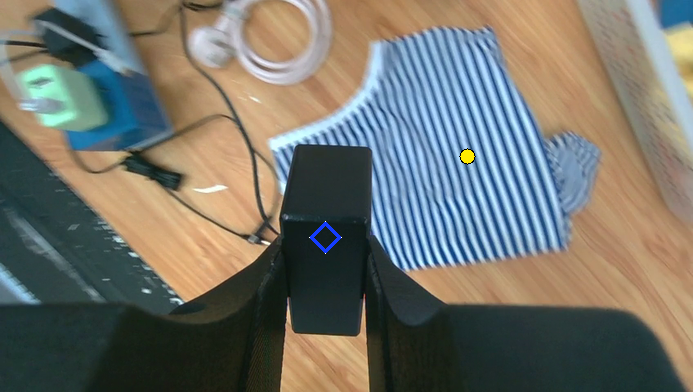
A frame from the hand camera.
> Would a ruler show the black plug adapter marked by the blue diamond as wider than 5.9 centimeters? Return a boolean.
False
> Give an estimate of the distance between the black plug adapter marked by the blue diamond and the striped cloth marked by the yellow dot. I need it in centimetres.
Roughly 26.7 centimeters.
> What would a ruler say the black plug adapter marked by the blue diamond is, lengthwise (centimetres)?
Roughly 7.8 centimeters.
